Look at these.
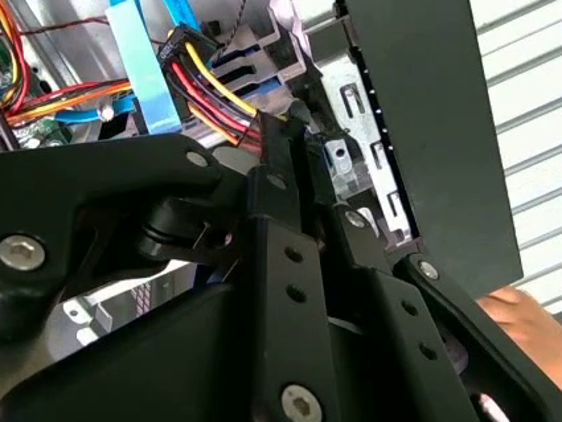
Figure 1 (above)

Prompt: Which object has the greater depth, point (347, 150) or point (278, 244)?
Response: point (347, 150)

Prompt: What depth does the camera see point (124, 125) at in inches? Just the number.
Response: 9.8

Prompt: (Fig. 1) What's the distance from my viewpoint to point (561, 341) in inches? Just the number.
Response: 17.5

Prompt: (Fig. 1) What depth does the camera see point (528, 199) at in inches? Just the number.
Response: 17.0

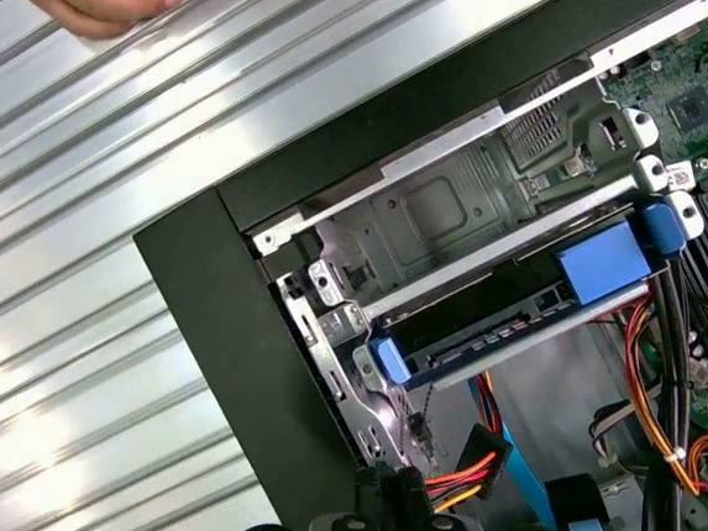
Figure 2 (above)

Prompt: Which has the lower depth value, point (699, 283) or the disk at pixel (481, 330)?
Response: disk at pixel (481, 330)

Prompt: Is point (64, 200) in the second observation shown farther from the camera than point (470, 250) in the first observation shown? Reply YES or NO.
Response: YES.

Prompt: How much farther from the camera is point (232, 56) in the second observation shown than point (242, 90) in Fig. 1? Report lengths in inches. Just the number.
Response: 4.8

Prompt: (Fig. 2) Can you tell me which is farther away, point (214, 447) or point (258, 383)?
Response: point (214, 447)

